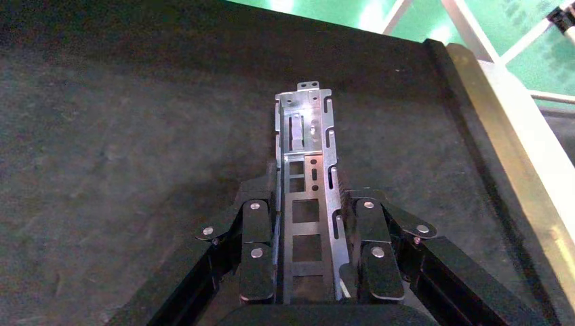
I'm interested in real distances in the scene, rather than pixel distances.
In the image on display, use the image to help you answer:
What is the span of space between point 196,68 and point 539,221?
12.71 inches

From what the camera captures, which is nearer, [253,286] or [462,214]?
[253,286]

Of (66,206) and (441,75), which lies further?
(441,75)

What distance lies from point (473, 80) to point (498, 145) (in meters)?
0.081

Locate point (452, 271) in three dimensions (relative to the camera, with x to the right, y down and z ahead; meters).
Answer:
(0.050, 0.032, 0.089)

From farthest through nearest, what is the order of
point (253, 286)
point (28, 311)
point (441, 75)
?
point (441, 75) > point (28, 311) > point (253, 286)

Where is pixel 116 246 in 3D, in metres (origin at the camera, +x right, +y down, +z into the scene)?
(-0.095, 0.044, 0.162)

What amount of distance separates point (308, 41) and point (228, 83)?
0.093 metres

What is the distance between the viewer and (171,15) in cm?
23.5

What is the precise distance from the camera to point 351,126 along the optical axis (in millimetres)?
249

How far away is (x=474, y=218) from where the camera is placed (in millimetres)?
253

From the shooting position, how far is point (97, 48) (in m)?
0.205

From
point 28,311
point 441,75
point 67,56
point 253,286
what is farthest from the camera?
point 441,75

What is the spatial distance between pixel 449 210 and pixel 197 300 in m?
0.226

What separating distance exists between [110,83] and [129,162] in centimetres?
6.0

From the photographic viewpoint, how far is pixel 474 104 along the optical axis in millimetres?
306

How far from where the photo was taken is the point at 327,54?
0.892ft

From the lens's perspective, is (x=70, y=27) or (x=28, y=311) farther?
(x=70, y=27)

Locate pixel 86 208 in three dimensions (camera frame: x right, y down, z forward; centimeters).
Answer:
(-11.4, 2.4, 16.5)

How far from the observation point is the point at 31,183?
16.2 cm

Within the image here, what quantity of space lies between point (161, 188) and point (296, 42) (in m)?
0.173

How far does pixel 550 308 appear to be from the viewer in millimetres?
227

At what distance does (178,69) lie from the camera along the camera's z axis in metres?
0.218
